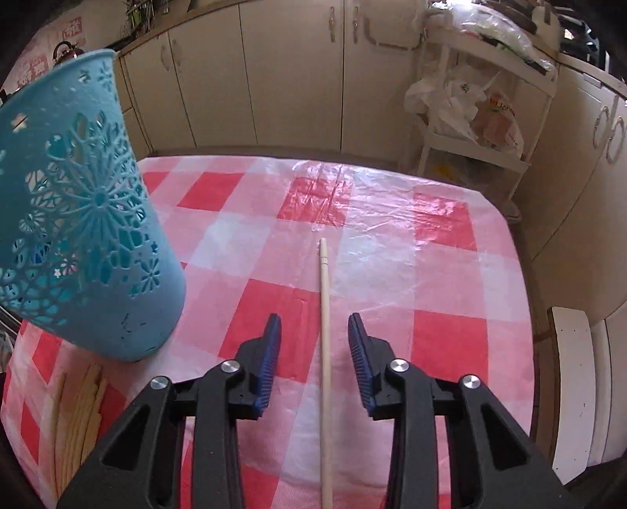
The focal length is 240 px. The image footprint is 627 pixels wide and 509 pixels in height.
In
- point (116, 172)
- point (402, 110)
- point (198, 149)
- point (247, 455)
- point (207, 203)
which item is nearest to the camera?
point (116, 172)

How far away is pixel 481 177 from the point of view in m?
0.602

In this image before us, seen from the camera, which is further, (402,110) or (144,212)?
(402,110)

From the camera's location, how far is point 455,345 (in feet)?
0.401

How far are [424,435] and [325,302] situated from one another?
104 millimetres

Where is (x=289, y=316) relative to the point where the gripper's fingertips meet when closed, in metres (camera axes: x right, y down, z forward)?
(-0.017, -0.004, 0.012)

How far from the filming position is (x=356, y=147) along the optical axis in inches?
34.21

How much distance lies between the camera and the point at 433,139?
19.74 inches

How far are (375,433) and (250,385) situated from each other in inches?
2.96

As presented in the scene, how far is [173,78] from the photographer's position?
0.712 metres

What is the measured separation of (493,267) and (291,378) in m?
0.166

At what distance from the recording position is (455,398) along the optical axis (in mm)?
60

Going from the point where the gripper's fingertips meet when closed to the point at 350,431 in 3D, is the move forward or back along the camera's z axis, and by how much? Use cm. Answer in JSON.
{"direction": "back", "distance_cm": 2.9}

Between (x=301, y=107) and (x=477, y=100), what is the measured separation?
0.629 m

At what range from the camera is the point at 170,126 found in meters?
0.944

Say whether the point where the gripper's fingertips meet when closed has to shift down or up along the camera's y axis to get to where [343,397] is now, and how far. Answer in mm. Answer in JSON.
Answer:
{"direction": "down", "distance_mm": 35}

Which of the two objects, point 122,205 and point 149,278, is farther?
point 149,278

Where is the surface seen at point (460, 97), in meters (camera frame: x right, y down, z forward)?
(0.355, -0.400, 0.404)

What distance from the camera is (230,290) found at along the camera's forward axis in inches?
6.01

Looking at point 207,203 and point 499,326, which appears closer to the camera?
point 499,326

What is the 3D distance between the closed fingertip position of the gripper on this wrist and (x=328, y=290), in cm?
2.9

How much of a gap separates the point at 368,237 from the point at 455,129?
1.747ft

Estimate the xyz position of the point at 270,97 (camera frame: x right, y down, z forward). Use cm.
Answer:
(-17.5, -64.0, 76.9)

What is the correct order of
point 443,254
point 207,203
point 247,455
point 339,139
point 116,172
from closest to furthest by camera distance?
point 116,172, point 247,455, point 443,254, point 207,203, point 339,139

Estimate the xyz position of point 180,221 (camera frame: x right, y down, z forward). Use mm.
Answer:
(-124, -37, 195)

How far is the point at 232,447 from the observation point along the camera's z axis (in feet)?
0.154

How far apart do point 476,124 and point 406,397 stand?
0.788 metres
